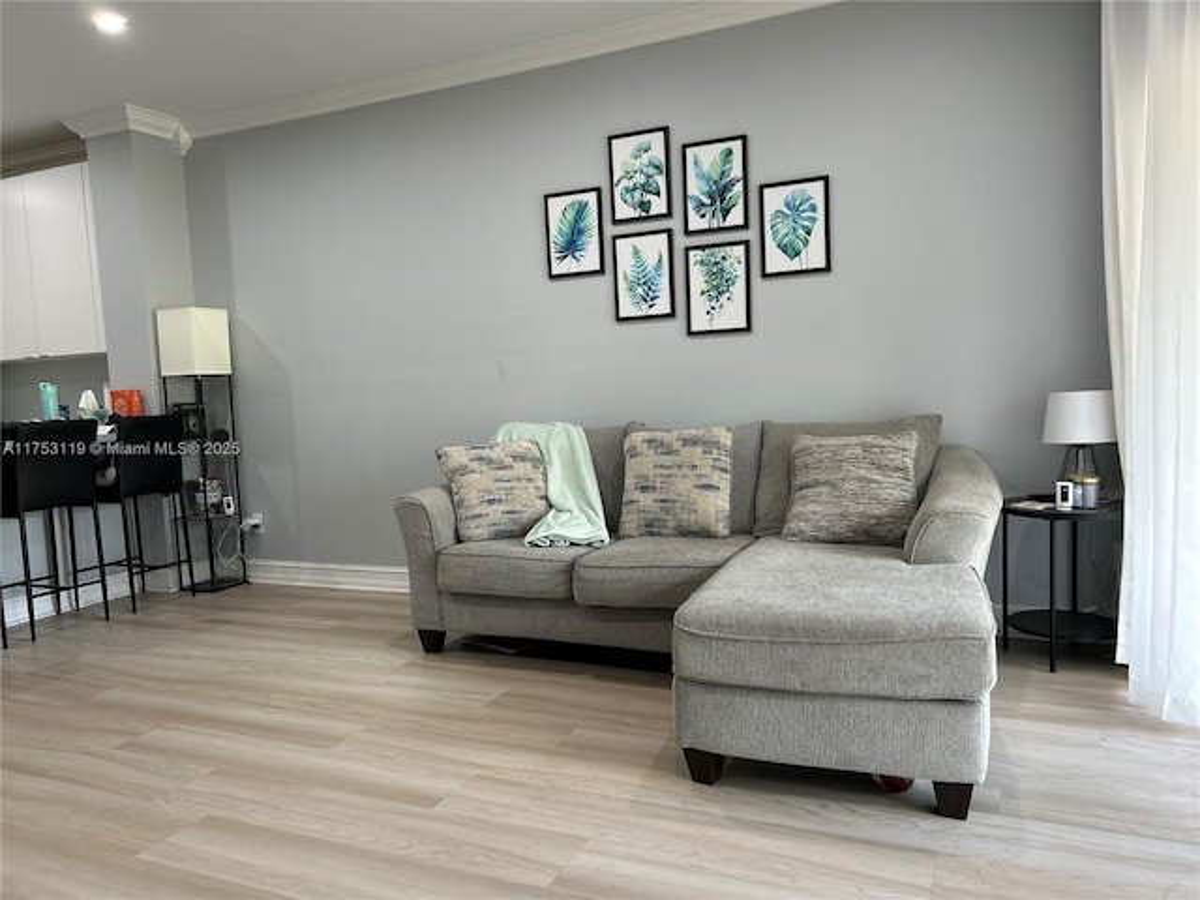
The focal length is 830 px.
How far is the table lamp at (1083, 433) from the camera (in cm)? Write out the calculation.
Opposite edges: (1080, 390), (1080, 474)
True span ≈ 28.7 cm
Span in the image = 474 - 390 = 84 px
Distance from the camera = focal length · true span / span in the image = 830 · 28.7 / 84 = 283.6 cm
